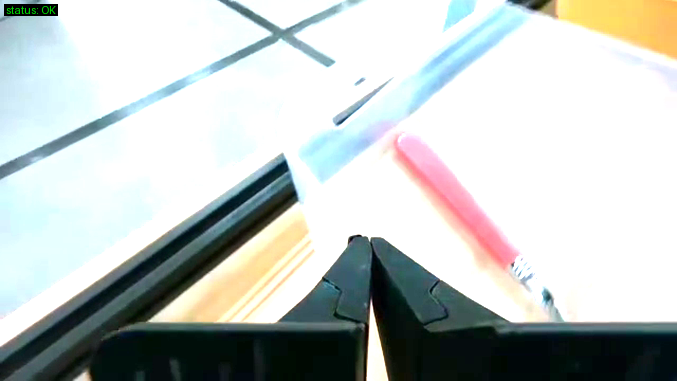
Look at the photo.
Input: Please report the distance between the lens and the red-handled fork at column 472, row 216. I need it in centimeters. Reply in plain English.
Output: About 17.9 cm from the camera.
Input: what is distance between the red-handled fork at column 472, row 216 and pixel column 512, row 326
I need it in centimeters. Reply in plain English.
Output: roughly 15.2 cm
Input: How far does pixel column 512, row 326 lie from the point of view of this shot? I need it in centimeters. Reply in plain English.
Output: It's 3.6 cm away.
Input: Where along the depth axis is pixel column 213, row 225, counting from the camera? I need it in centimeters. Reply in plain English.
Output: It's about 16.1 cm away.
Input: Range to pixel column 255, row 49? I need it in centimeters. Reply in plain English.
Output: That's 174.9 cm.
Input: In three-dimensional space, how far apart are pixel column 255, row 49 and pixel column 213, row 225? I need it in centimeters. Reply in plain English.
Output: approx 179.9 cm
